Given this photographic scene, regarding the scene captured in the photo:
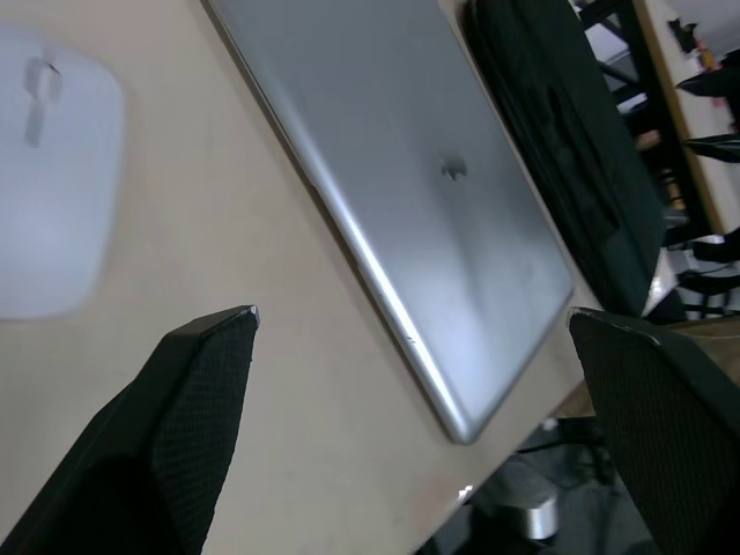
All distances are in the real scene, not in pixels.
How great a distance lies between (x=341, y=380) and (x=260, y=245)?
75 millimetres

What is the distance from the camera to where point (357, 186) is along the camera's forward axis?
0.254 m

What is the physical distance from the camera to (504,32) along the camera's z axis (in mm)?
433

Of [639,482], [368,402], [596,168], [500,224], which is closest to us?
[639,482]

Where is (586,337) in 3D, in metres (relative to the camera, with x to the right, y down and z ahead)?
(0.045, 0.013, 0.095)

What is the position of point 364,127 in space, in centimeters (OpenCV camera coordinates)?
(-0.4, -8.9, 27.2)

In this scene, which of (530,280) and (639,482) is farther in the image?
(530,280)

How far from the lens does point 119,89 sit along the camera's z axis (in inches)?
7.55

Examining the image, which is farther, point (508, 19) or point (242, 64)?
point (508, 19)

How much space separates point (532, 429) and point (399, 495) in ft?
0.415

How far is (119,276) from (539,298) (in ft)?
0.927

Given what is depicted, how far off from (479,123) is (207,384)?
339mm

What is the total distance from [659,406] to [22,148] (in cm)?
19.5

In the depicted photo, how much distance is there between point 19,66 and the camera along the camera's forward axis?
165mm

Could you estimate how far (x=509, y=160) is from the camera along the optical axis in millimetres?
373

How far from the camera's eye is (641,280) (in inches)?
19.16

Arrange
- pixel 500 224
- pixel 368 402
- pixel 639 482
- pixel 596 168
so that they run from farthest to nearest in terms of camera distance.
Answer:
1. pixel 596 168
2. pixel 500 224
3. pixel 368 402
4. pixel 639 482

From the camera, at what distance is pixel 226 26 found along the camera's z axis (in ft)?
0.750

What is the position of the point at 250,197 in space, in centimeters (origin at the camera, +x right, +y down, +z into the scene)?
(-5.8, -3.8, 22.0)

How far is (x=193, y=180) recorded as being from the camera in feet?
0.663

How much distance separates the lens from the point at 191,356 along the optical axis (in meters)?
0.071

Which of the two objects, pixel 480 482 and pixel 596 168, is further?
pixel 596 168

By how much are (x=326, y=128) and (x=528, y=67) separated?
0.295 metres
